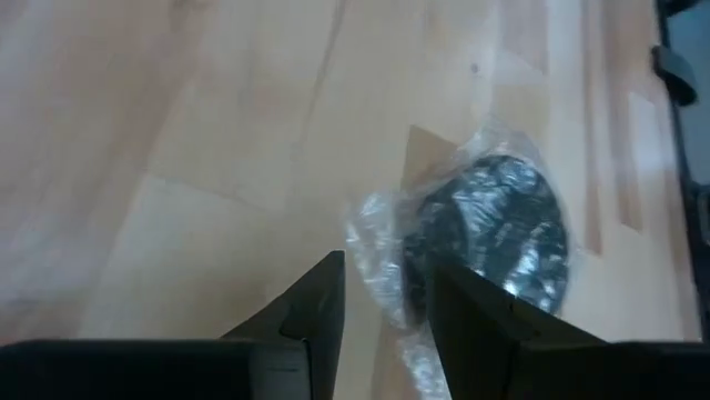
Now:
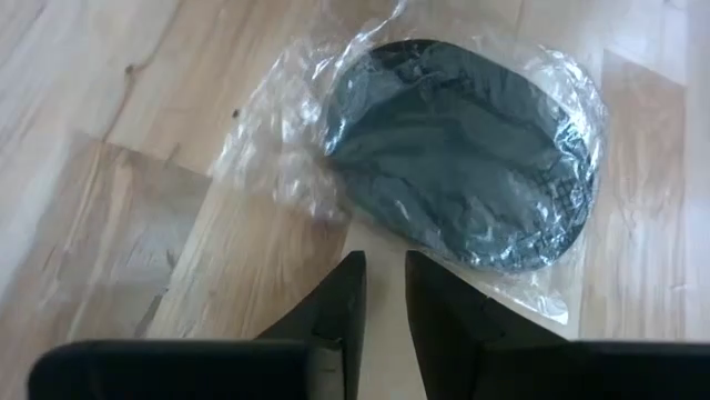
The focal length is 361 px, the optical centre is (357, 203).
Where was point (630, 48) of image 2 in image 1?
[437, 120]
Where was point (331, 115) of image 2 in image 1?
moved
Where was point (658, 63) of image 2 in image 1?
[464, 136]
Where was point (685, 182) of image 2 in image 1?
hidden
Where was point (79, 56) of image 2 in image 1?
out of view
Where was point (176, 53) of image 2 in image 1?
out of view
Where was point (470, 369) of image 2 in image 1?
on the gripper
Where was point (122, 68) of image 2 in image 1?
out of view
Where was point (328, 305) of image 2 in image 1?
on the gripper
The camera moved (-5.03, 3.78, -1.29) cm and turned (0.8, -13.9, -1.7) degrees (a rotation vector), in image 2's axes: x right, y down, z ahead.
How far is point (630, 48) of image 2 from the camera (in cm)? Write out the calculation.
Match in image 1: (437, 120)
Lens distortion: small
Corrected for the turn = (437, 120) rotated by (-0.8, 13.9, 1.7) degrees = (538, 122)
Parallax in x = 538 - 630 = -92 px
Pixels from centre = 538 - 357 = 181 px
Depth = (focal length * move right - pixels from centre * move ahead) / parallax = (361 * (-5.03) - 181 * (-1.29)) / (-92) = (-1815.83 - (-233.49)) / (-92) = -1582.34 / (-92) = 17.2 cm
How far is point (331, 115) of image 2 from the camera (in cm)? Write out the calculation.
Match in image 1: it moved, so can't triangulate
Depth: about 12.0 cm
